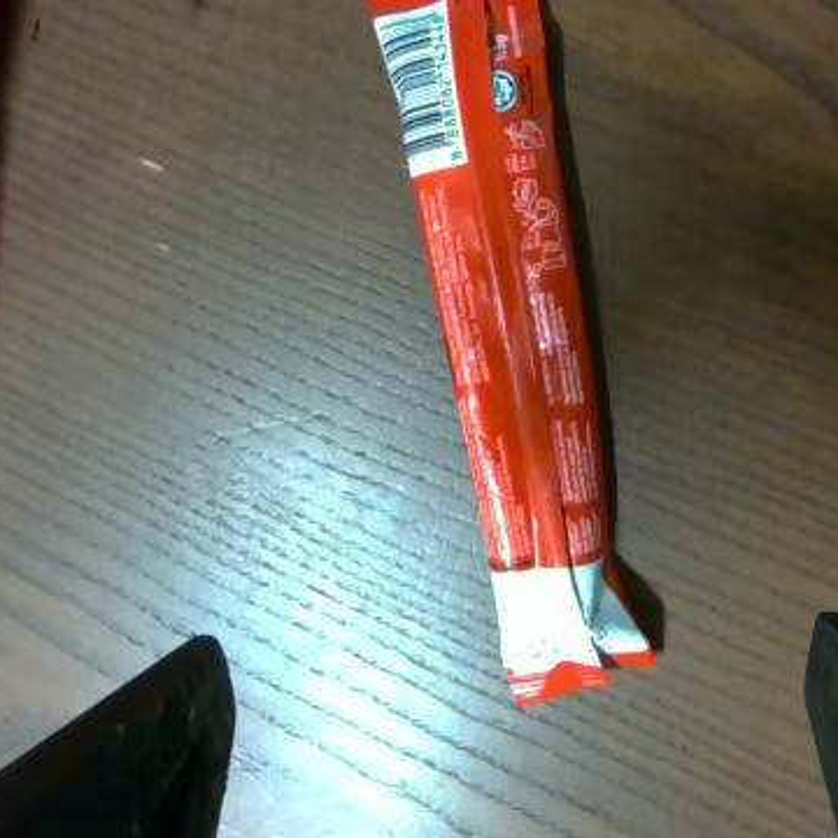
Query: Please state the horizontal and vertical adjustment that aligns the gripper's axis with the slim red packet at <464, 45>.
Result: left 0.7 cm / up 7.6 cm
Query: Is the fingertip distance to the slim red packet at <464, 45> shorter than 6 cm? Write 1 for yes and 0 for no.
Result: 0
